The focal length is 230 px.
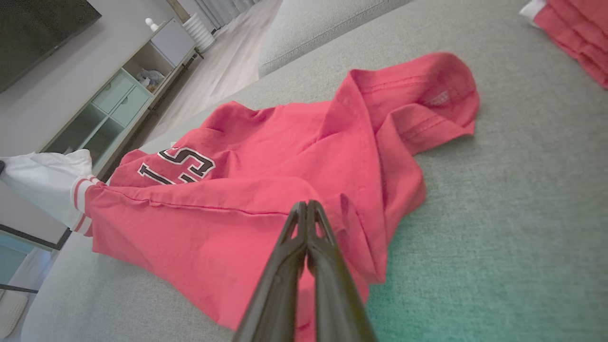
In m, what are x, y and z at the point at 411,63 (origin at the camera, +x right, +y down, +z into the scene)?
(0.066, -0.078, 0.143)

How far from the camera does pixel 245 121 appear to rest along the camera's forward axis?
254 millimetres

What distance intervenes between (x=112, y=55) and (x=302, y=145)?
2927 millimetres

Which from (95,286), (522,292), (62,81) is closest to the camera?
(522,292)

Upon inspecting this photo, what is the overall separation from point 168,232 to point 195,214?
2.7cm

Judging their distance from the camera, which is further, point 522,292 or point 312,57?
point 312,57

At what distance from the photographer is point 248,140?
251mm

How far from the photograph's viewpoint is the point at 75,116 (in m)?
1.609

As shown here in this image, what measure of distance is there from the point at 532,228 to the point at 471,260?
30mm

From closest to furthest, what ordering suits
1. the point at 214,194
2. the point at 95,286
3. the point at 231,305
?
the point at 231,305 → the point at 214,194 → the point at 95,286

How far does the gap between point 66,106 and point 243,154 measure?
98.55 inches

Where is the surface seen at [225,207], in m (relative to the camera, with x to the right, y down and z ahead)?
(-0.056, 0.012, 0.166)

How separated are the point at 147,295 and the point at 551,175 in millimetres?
312

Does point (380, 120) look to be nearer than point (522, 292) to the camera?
No

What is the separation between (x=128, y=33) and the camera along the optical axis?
2.273 meters

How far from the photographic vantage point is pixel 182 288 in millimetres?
165

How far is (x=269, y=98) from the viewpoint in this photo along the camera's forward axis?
0.974 feet

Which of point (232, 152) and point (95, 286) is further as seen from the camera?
point (95, 286)

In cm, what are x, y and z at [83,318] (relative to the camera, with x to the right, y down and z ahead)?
(-27.0, 15.6, 27.2)

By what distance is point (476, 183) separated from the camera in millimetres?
122

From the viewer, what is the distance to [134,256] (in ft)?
0.697

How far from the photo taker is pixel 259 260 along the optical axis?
141 mm

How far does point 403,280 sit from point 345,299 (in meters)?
0.073
